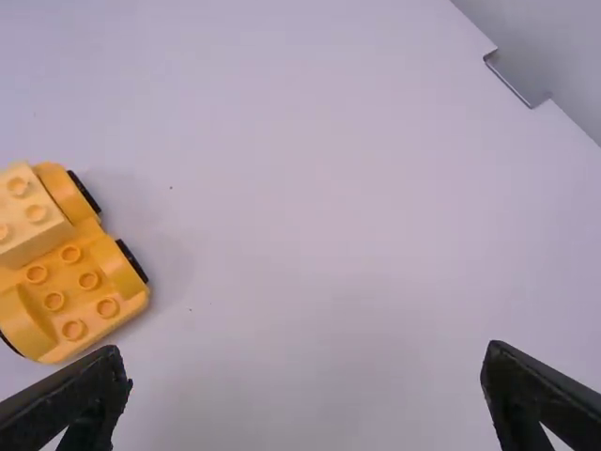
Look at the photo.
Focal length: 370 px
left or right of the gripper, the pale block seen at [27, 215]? Left
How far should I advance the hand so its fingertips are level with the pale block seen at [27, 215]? Approximately 7.5 cm
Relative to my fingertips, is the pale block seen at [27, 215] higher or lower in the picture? Higher
